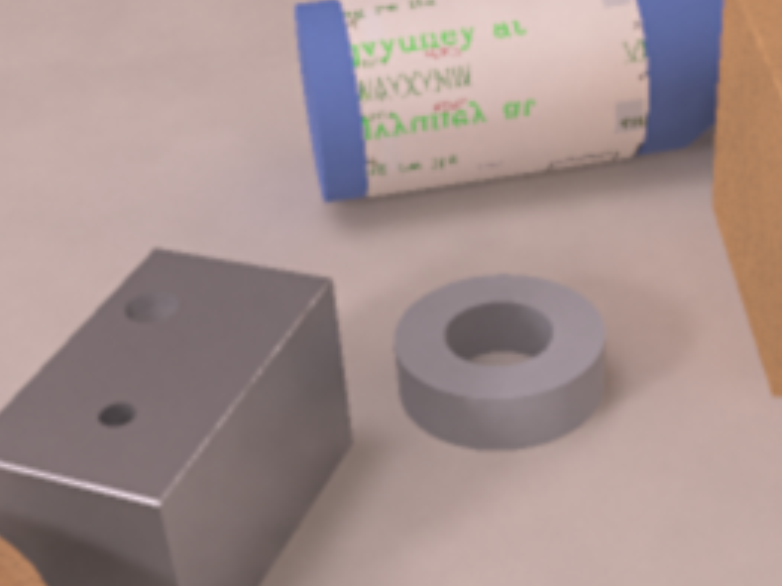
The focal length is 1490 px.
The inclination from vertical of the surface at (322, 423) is 0°.
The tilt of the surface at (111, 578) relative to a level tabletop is 90°.
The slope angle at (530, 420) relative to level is 90°.
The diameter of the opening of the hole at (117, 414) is 0.4 in.
